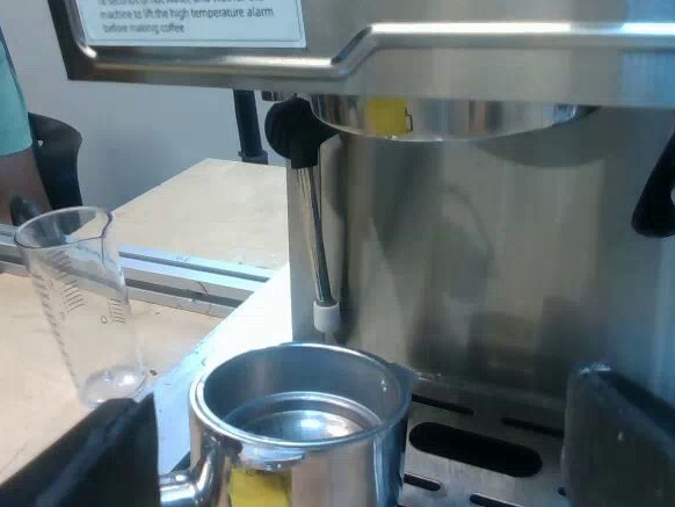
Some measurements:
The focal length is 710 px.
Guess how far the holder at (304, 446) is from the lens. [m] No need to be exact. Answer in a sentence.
The camera sees the holder at (304, 446) at a depth of 0.17 m.

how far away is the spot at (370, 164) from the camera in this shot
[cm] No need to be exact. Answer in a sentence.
The distance from the camera to the spot at (370, 164) is 31 cm.

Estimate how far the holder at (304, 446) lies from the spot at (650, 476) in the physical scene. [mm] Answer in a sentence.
A straight line from the spot at (650, 476) to the holder at (304, 446) would be 98 mm long.

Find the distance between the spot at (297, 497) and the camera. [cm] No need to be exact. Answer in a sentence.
Measured from the camera, the spot at (297, 497) is 17 cm away.

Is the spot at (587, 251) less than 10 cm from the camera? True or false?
False.

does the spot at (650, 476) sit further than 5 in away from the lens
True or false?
False.

